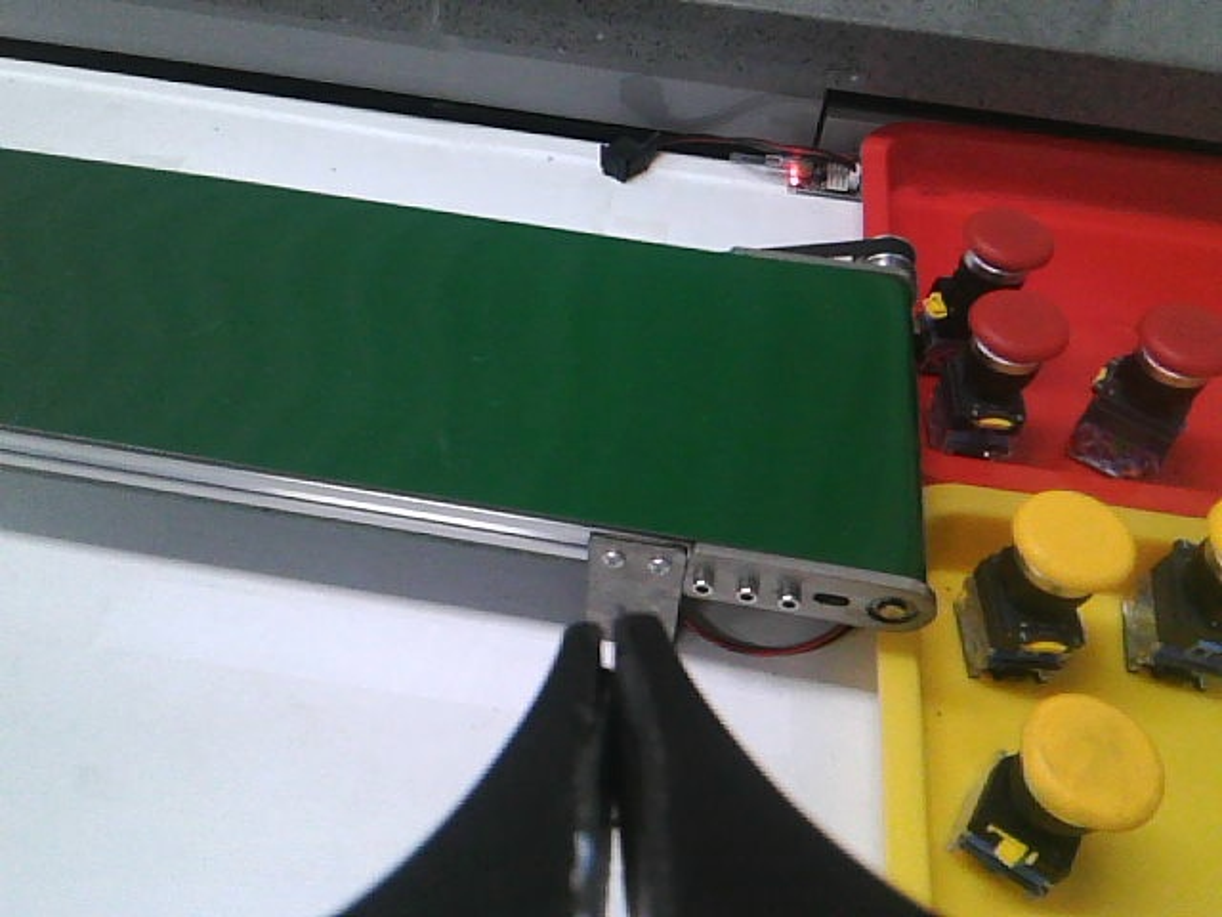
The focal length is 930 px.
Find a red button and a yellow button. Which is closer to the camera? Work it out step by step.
Red button: pixel (1012, 239), depth ~ 40.1 cm
Yellow button: pixel (1093, 768), depth ~ 25.6 cm
Comparison: 25.6 < 40.1
Closer: yellow button
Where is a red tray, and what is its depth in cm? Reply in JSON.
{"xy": [1131, 214], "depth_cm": 53.1}
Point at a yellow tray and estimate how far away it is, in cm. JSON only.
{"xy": [948, 721], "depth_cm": 34.1}
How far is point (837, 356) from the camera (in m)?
0.363
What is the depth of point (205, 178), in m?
0.416
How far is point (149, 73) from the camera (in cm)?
59.5
